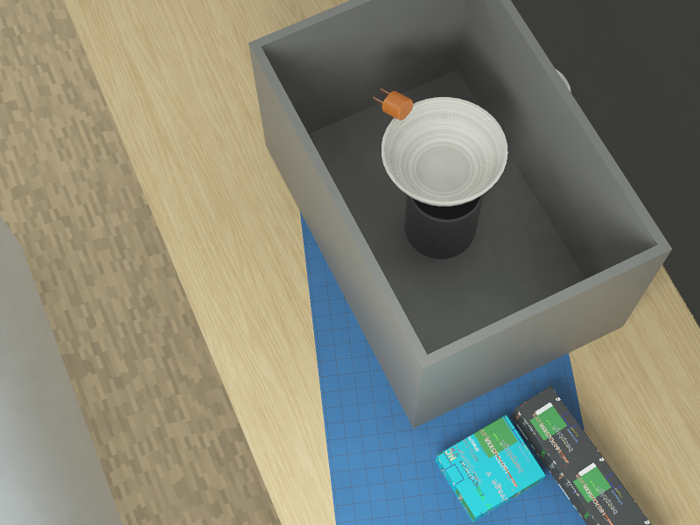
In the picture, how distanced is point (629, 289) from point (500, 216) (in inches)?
9.05

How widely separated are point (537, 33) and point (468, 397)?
40.96 inches

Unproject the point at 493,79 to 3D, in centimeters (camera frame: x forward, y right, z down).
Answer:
(128.9, 16.0, -20.6)

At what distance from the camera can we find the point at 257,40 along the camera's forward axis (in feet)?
3.792

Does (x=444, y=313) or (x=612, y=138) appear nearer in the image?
(x=444, y=313)

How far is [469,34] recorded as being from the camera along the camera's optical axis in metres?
1.299

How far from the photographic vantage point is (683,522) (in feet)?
3.894

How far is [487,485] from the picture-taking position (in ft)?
3.847

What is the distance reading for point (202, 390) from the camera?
7.093 ft

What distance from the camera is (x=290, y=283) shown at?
1293 mm

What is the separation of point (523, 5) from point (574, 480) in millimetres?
1149

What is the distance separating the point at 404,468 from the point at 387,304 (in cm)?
24.1

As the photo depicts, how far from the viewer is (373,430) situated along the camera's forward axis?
1.227 m

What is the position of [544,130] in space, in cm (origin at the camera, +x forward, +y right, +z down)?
(120.9, 20.5, -13.9)

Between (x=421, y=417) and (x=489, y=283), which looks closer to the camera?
(x=421, y=417)

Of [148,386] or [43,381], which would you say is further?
[148,386]

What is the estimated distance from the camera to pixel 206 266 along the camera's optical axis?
130.2cm
